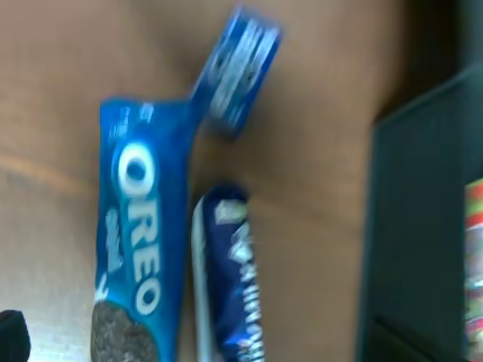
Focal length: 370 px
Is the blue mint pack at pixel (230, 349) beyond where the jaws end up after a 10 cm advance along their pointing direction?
No.
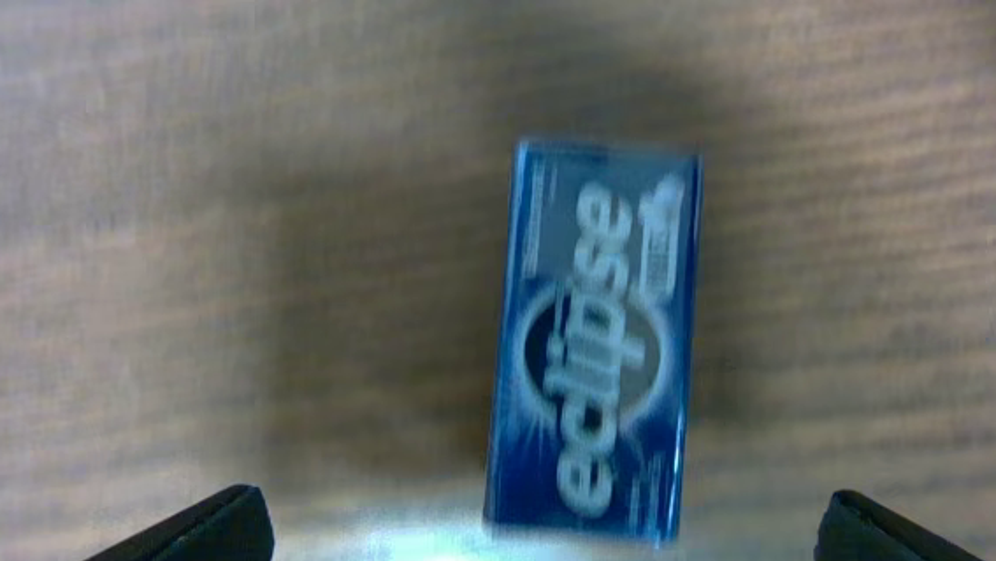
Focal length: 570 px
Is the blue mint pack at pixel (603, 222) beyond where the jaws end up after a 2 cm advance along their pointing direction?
Yes.
